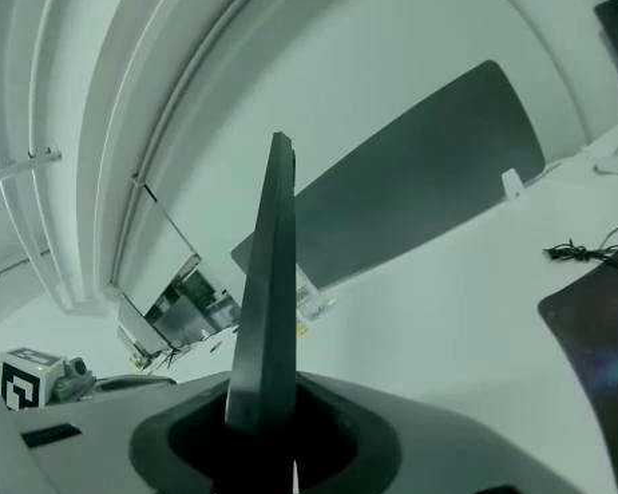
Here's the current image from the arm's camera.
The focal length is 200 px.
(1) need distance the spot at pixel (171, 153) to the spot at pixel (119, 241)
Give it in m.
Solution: Estimated: 1.100 meters.
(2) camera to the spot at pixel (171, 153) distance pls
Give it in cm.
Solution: Close to 83.6 centimeters.
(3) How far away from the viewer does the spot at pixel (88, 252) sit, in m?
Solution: Depth: 1.272 meters.
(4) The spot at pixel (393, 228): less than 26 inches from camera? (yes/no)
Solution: yes
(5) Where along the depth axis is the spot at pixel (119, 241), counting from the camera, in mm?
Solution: That's 1277 millimeters.
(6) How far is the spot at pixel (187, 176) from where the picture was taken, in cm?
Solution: The depth is 86.4 centimeters.
